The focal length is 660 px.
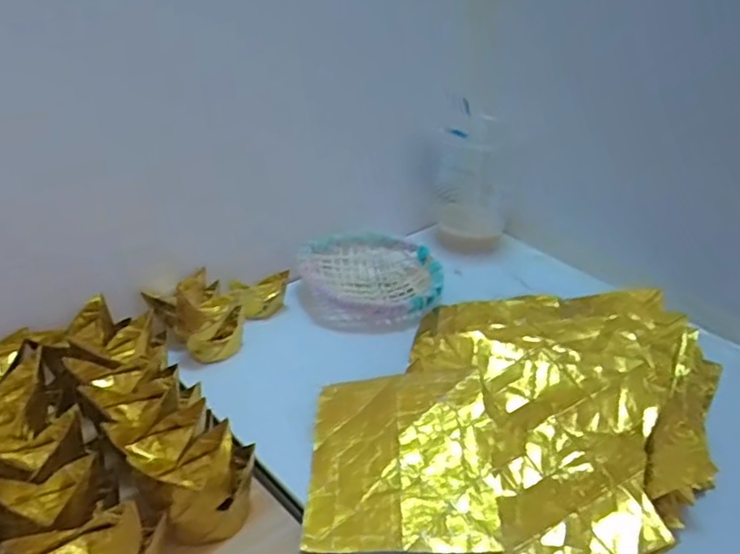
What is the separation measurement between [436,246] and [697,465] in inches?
13.16

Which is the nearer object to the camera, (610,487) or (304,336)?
(610,487)

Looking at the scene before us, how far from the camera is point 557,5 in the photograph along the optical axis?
55.6 cm

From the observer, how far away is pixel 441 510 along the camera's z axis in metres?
0.38

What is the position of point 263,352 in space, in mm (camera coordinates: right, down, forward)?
(-85, 60, 528)

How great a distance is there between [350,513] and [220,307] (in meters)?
0.20

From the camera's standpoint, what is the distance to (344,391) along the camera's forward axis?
466mm

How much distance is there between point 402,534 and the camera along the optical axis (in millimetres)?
371

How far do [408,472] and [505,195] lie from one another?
324 millimetres

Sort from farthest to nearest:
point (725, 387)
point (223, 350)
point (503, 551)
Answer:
point (725, 387) → point (223, 350) → point (503, 551)

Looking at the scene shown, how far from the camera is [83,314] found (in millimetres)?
472

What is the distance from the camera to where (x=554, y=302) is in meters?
0.51

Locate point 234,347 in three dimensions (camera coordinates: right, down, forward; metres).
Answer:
(-0.107, 0.056, 0.520)

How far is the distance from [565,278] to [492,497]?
31.0 cm

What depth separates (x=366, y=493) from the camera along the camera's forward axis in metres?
0.40

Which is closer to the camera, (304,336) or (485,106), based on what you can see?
(304,336)

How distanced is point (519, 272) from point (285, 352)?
0.827 feet

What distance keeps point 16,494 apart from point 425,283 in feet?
1.19

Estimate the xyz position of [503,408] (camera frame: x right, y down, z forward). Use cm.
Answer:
(9.1, 8.9, 44.6)

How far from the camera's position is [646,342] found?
0.48 m

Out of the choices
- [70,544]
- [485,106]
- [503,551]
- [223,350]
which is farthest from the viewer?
[485,106]

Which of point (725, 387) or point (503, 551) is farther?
point (725, 387)

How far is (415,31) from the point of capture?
0.65m
